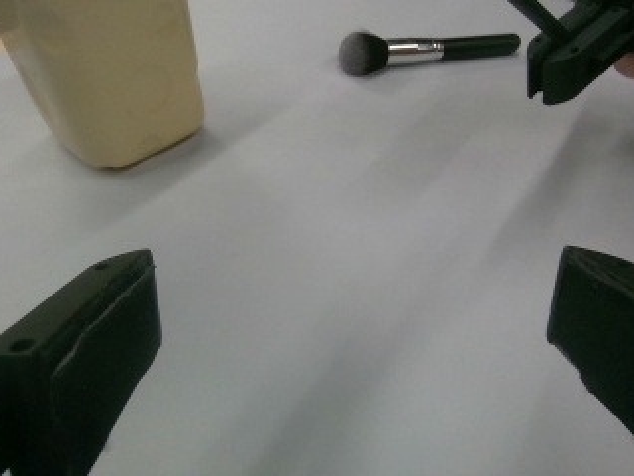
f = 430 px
Estimate, in the real 3D scene, the distance from the point at (601,183) to the point at (595,34). (in millimetres)
122 mm
camera distance: the point at (537,248) less than the point at (561,441)?
no
Report the point-to-point distance between the point at (589,26) and the point at (187,223). (in millimetres)
207 mm
Estimate the distance from the camera to the point at (589,26). (in millimetres)
181 mm
What's the length of the vector from the point at (561,441) to the point at (282,116), in millimetres?
243 mm
Taking the point at (595,34) as the closer one, how much farther is the point at (187,223), in millimetres?
53 mm
